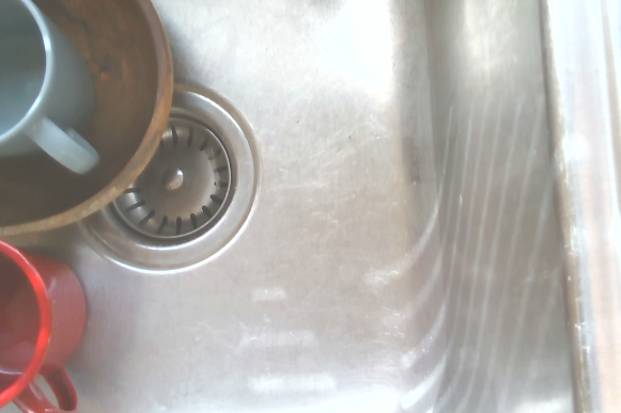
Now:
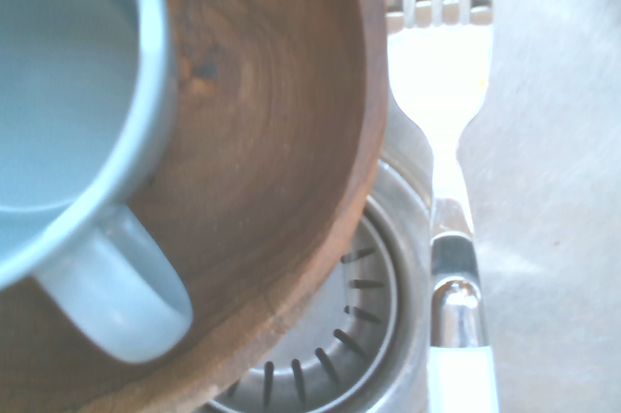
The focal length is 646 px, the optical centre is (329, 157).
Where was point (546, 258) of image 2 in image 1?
[293, 129]
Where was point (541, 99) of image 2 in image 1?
[278, 52]
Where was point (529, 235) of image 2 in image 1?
[283, 119]
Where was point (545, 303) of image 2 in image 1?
[296, 151]
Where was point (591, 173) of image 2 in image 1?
[309, 84]
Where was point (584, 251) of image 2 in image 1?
[311, 122]
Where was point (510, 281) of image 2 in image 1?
[277, 143]
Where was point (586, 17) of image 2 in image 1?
[294, 8]
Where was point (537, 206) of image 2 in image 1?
[284, 105]
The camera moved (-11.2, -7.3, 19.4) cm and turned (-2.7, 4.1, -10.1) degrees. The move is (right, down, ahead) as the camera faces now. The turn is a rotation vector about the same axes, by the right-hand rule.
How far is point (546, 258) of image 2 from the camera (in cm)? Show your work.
In image 1: (293, 129)
Lens distortion: small
Corrected for the turn = (293, 129) rotated by (2.7, -4.1, 10.1) degrees = (255, 88)
Disparity in x = 255 − 546 = -291 px
Pixels from centre = 255 − 329 = -74 px
Depth = (focal length × move right − pixels from centre × move ahead) / disparity = (646 × (-11.2) − (-74) × 19.4) / (-291) = (-7235.2 − (-1435.6)) / (-291) = -5799.6 / (-291) = 19.9 cm
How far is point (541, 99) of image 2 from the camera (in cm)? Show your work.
In image 1: (278, 52)
Lens distortion: small
Corrected for the turn = (278, 52) rotated by (2.7, -4.1, 10.1) degrees = (253, 8)
Disparity in x = 253 − 541 = -288 px
Pixels from centre = 253 − 329 = -76 px
Depth = (focal length × move right − pixels from centre × move ahead) / disparity = (646 × (-11.2) − (-76) × 19.4) / (-288) = (-7235.2 − (-1474.4)) / (-288) = -5760.8 / (-288) = 20.0 cm
